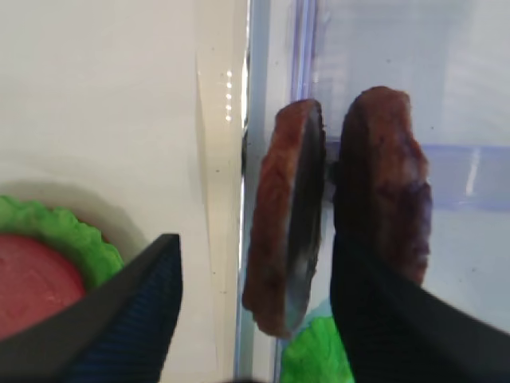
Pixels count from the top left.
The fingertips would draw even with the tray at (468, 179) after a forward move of 85 millimeters.
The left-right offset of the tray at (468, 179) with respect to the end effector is 112 millimeters to the right.
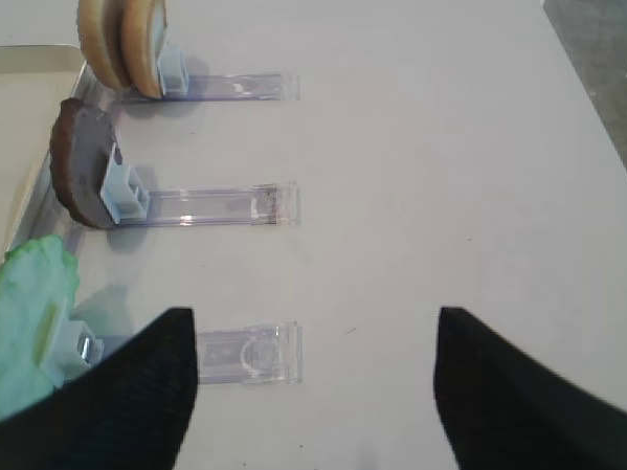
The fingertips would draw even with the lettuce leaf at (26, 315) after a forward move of 130 millimeters.
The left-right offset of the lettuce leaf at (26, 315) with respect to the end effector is 150 millimeters to the left.
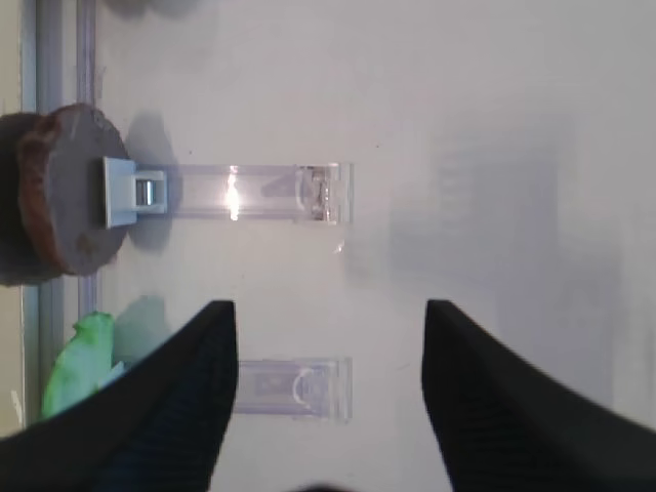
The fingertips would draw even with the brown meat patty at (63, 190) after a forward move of 133 millimeters.
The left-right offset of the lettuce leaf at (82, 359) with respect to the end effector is 129 millimeters to the left.
